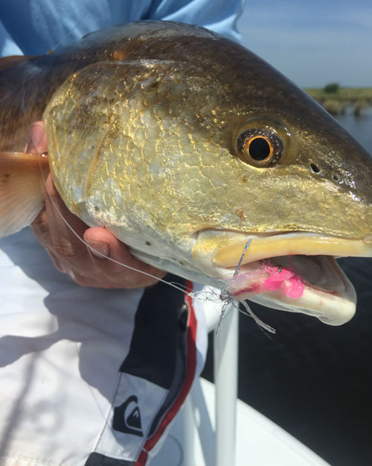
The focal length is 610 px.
How far does the camera sit from the point at column 7, row 141? Tell me briefly.

Roughly 537 millimeters from the viewpoint.

So is the fly fishing lure @ column 260, row 285 further from the camera than 480 millimeters, would you say? (yes/no)

No

I want to know how far the fly fishing lure @ column 260, row 285 is from the quiksilver logo @ column 128, row 417. Tell me briefly.

It comes to 228 millimeters.

